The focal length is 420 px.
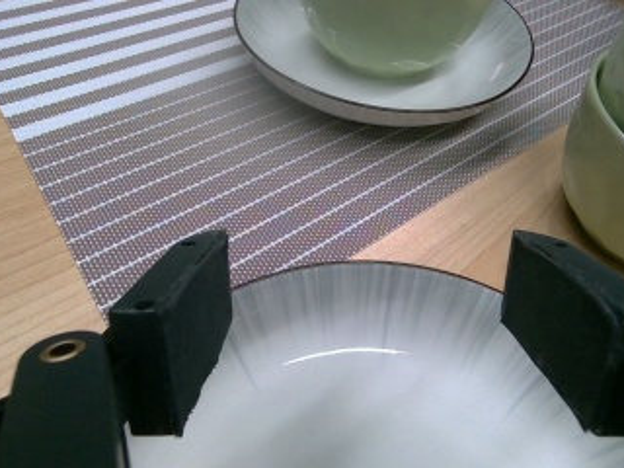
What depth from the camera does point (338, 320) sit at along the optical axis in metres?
0.146

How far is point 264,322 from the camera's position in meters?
0.140

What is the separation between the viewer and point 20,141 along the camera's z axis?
0.222 m

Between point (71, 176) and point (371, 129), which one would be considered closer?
point (71, 176)

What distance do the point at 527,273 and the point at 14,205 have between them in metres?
0.214

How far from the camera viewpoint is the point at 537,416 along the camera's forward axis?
0.433 ft

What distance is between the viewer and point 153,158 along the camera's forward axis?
0.220 m

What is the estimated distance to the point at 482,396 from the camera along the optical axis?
0.141 metres

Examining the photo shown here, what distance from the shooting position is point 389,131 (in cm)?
24.0

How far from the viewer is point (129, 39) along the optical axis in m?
0.282

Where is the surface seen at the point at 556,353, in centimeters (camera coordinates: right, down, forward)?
(4.8, 2.3, 8.0)

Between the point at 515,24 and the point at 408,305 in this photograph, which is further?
the point at 515,24

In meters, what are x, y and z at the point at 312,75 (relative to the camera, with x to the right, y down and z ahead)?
(0.001, -0.097, 0.258)

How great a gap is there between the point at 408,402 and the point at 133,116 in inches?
8.01

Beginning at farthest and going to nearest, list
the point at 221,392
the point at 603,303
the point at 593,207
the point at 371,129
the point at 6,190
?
the point at 371,129 > the point at 6,190 > the point at 593,207 > the point at 221,392 > the point at 603,303

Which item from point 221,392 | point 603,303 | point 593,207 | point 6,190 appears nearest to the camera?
point 603,303

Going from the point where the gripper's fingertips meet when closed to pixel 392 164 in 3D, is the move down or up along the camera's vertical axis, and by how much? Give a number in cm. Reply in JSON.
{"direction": "up", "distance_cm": 4.5}

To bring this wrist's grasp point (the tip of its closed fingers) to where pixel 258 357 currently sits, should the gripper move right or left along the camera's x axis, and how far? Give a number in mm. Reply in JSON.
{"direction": "left", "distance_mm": 32}

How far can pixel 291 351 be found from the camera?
0.145m

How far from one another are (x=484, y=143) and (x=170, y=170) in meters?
0.173

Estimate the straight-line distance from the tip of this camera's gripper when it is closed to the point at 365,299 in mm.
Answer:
35

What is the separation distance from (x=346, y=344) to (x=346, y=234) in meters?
0.062

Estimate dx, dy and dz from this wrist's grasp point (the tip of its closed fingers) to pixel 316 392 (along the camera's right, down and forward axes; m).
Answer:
(-0.012, 0.047, 0.033)

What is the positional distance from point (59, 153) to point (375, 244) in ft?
0.544

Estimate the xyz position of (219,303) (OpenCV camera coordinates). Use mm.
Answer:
(-20, 15, 92)

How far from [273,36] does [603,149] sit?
0.656 ft

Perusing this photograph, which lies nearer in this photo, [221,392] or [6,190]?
[221,392]
